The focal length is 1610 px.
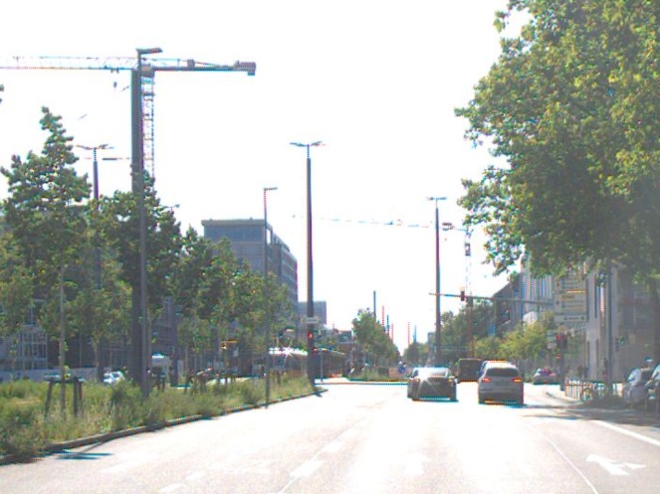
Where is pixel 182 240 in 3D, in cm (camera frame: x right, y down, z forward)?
(-406, -16, 4495)

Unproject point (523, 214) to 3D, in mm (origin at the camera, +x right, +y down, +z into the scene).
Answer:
(8910, -1454, 73839)

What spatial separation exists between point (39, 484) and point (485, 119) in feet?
183

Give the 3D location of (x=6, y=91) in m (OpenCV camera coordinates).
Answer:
(-4.54, -2.06, 23.17)

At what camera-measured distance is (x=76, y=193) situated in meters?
32.1

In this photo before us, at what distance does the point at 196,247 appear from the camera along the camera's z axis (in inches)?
2118

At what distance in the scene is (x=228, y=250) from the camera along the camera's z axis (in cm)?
6366

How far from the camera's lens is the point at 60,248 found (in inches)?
1261

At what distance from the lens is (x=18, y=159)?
3302cm

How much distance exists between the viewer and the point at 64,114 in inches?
1289

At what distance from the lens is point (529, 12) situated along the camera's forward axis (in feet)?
82.9

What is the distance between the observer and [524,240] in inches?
2918

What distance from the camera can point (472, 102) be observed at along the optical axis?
2566 inches
